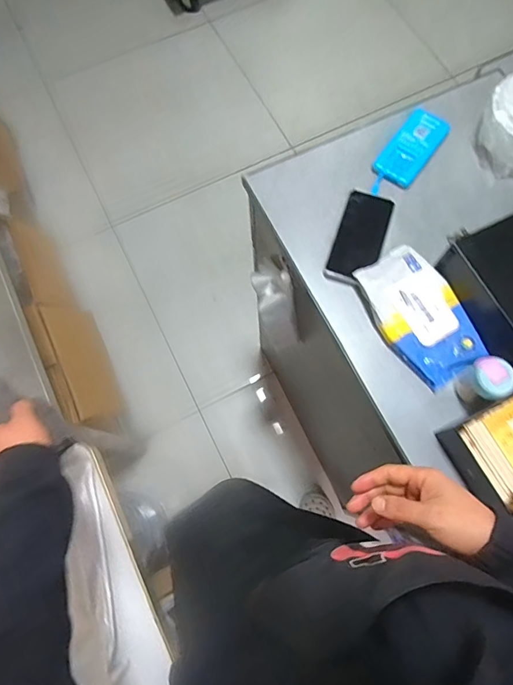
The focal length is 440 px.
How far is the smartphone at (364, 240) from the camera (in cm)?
66.8
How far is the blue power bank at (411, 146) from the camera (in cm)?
71.3
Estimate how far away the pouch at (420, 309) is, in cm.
62.0
